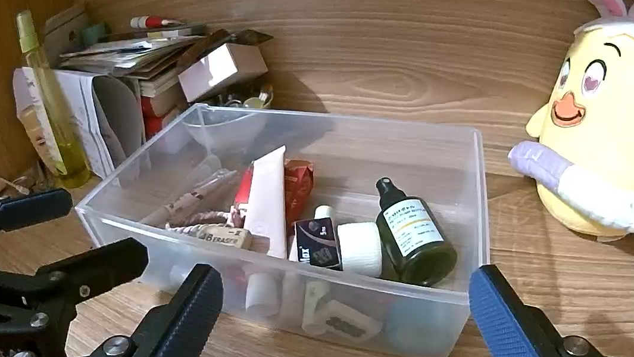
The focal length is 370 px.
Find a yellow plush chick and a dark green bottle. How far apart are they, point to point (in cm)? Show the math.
Yellow plush chick: at (616, 133), depth: about 19.6 cm
Dark green bottle: at (417, 248), depth: about 21.9 cm
Gap in the image plane: about 15.6 cm
Depth gap = 21.9 - 19.6 = 2.3 cm
Total distance = sqrt(gap in the image plane^2 + depth gap^2) = sqrt(15.6^2 + 2.3^2) = 15.8 cm
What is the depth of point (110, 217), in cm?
19.9
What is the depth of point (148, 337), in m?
0.075
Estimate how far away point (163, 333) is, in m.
0.077
